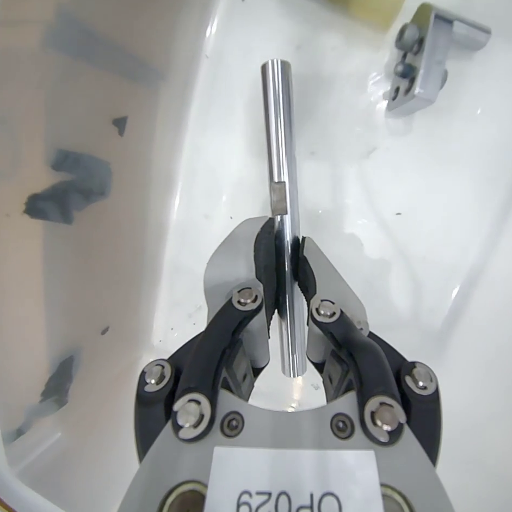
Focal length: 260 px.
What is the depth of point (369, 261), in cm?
14.2
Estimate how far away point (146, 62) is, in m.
0.111
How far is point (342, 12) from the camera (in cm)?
12.0
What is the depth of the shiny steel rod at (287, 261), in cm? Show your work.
True size ≈ 14.8 cm
Edge pixels: (275, 58), (295, 377)
Apparent size = sqrt((295 - 275)^2 + (377 - 58)^2) = 320 px
Distance from the camera = focal length * true size / apparent size = 260 * 14.8 / 320 = 12.0 cm
